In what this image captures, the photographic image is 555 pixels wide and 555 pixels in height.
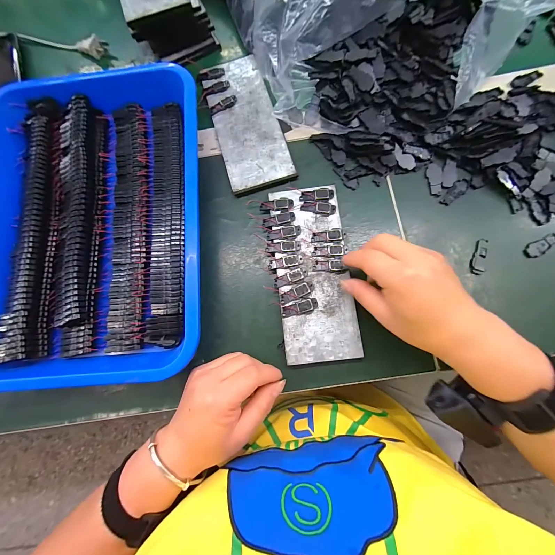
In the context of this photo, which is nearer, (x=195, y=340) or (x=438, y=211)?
(x=195, y=340)

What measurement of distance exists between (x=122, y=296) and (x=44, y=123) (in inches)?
9.82

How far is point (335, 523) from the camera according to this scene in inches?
7.47

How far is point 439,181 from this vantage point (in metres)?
0.307

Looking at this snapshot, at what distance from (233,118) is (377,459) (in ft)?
1.316

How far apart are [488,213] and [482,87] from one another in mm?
167

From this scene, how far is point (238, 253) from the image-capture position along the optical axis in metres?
0.312

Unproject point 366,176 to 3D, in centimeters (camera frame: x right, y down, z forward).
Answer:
(10.7, -12.2, 31.9)

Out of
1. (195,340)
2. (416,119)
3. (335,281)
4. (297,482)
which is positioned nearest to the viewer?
(297,482)

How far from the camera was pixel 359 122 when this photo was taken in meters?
0.329

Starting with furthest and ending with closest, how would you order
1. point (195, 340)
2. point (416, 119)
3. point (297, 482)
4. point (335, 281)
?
point (416, 119)
point (335, 281)
point (195, 340)
point (297, 482)

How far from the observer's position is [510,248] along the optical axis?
0.289 meters

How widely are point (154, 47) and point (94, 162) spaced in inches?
7.31

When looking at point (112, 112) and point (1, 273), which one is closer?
point (1, 273)

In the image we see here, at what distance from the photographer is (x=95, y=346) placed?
29.0 centimetres

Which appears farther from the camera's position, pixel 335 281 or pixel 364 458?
pixel 335 281

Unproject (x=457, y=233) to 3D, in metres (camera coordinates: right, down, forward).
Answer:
(0.203, -0.050, 0.299)

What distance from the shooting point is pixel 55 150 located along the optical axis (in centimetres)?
33.1

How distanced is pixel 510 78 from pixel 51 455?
1.654m

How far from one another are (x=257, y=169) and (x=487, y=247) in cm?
27.5

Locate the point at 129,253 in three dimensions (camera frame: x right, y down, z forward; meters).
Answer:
(-0.169, -0.027, 0.303)

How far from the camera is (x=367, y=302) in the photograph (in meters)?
0.246

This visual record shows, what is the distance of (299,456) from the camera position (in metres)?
0.237
